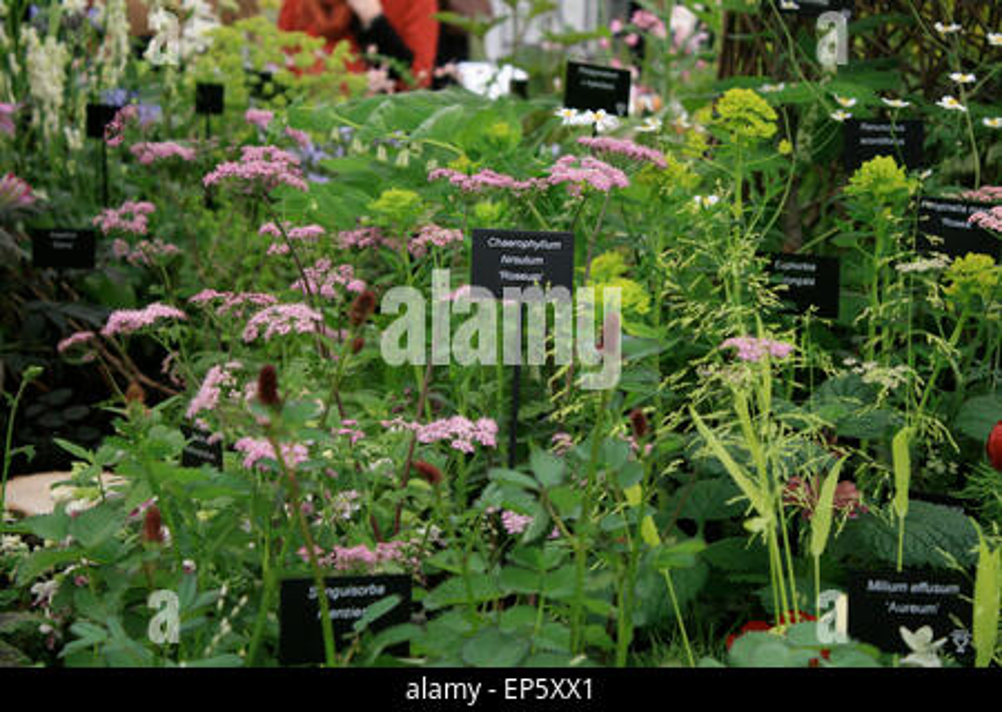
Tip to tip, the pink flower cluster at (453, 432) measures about 9 cm.
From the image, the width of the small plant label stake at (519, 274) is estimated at 9 cm.
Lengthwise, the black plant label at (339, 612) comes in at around 11 cm.
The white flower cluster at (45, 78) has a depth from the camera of 244 cm.
